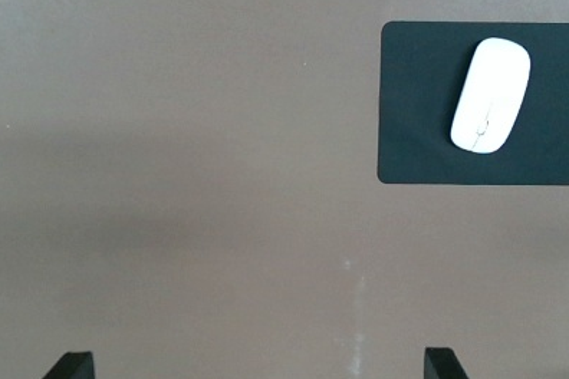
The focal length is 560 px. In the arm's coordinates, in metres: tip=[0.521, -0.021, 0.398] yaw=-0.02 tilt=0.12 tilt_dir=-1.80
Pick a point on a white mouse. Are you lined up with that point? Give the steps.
White mouse: at (499, 71)
Spot straight below the gripper: (297, 130)
Gap right in the picture ≈ 0.194 m
Gap up in the picture ≈ 0.057 m
Picture right, in the arm's axes = (cos(yaw), sin(yaw)) = (cos(-0.02), sin(-0.02)) = (1.000, -0.020)
Picture up, in the arm's axes = (-sin(yaw), cos(yaw)) = (0.020, 1.000)
Move = gap right × picture right + gap up × picture up = 0.194 × (1.000, -0.020) + 0.057 × (0.020, 1.000) = (0.195, 0.053) m
New position = tip + move = (0.521, -0.021) + (0.195, 0.053) = (0.716, 0.032) m
Length of the move = √(0.195² + 0.053²) = 0.202 m
Lined up (within 0.02 m)? 0.202 ≥ 0.02, so no
